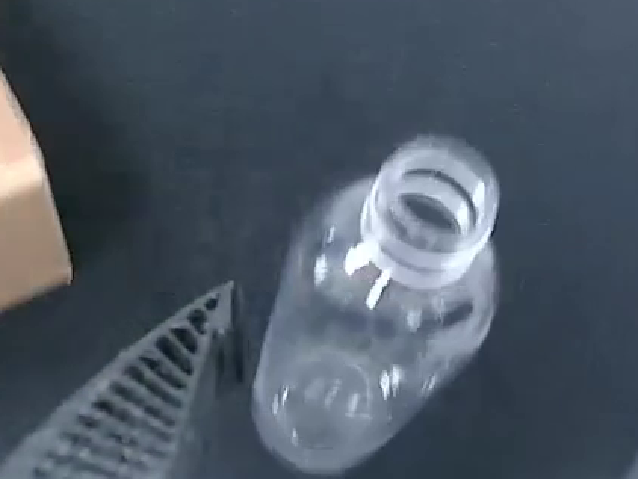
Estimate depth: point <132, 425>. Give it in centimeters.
10.1 cm from the camera.
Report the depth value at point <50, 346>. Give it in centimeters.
19.7 cm.
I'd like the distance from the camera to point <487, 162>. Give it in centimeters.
It's 24.8 cm away.
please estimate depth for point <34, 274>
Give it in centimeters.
19.2 cm, roughly.
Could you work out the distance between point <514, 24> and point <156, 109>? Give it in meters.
It comes to 0.151 m.
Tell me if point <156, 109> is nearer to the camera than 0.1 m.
Nope.
